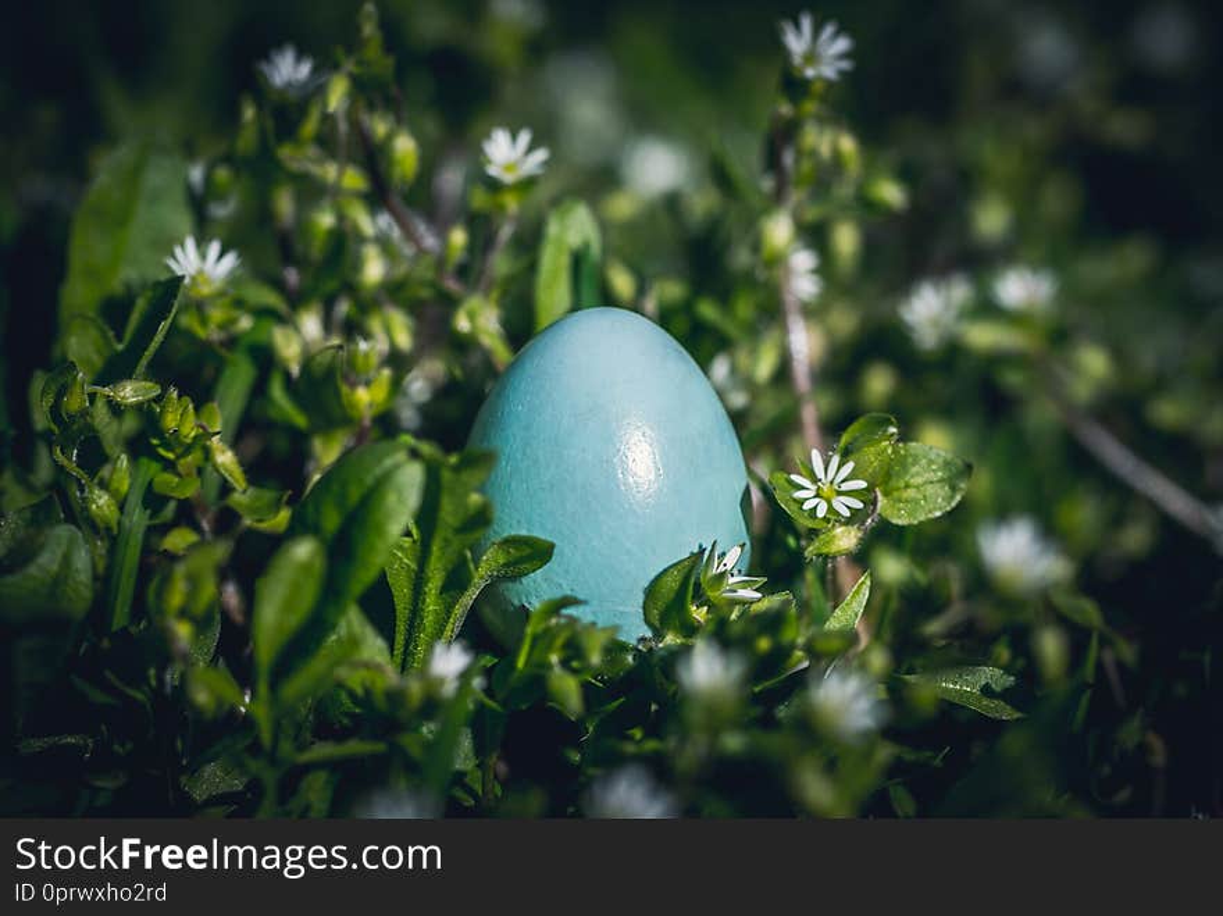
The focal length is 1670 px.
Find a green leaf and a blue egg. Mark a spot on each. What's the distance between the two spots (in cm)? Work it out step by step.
Green leaf: at (437, 552), depth ≈ 12.1 cm
Blue egg: at (609, 462), depth ≈ 12.0 cm
Gap in the image plane ≈ 1.4 cm
Depth gap = 12.1 - 12.0 = 0.1 cm
Distance = √(gap in the image plane² + depth gap²) = √(1.4² + 0.1²) = 1.4 cm
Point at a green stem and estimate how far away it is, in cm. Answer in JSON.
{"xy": [128, 548], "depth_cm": 12.2}
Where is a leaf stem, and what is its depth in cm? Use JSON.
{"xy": [792, 302], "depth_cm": 16.1}
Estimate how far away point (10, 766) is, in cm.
11.8
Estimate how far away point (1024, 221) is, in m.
0.207
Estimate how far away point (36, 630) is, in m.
0.113
